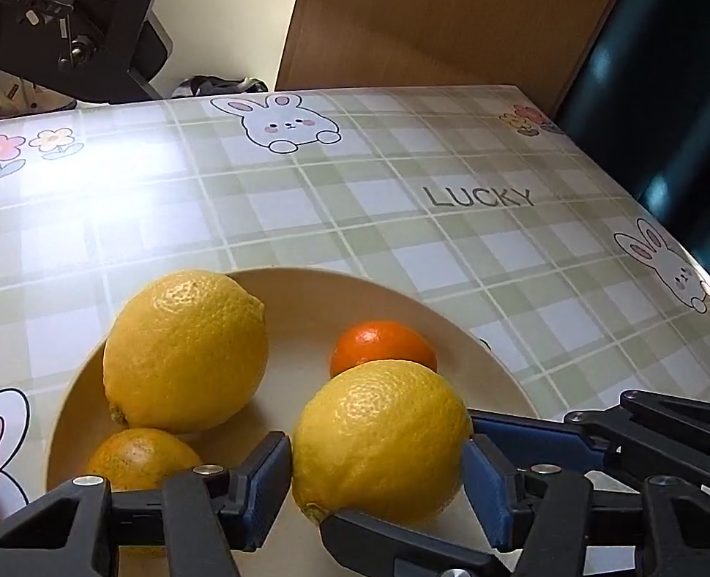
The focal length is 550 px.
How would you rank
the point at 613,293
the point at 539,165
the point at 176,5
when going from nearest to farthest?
the point at 613,293 → the point at 539,165 → the point at 176,5

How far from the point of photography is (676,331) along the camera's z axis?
32.7 cm

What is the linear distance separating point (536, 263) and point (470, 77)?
313 millimetres

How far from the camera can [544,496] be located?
9.0 centimetres

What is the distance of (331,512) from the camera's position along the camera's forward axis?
0.458 feet

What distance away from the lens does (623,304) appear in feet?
1.08

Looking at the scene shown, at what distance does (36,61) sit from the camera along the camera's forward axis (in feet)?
2.76

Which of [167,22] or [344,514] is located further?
[167,22]

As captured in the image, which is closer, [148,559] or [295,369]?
[148,559]

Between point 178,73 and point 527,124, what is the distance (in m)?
0.92

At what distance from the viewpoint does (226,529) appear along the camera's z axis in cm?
9.5

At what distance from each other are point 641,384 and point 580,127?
37.0 centimetres

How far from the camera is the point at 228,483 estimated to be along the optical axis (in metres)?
0.11

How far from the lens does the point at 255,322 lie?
0.618 feet

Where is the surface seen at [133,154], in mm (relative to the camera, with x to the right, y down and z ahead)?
(-136, -83, 312)

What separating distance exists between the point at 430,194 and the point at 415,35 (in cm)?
26.7

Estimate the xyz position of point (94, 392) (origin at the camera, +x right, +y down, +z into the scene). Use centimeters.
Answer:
(-9.5, 3.7, 18.1)

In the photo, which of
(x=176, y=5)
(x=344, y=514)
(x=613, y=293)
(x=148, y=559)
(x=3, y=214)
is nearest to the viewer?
(x=344, y=514)

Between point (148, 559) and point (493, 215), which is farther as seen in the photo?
point (493, 215)

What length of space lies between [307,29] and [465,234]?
330mm

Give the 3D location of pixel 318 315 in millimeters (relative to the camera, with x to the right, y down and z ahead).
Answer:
(-16, 12, 242)

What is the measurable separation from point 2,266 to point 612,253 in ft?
1.27

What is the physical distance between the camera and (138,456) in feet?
0.49
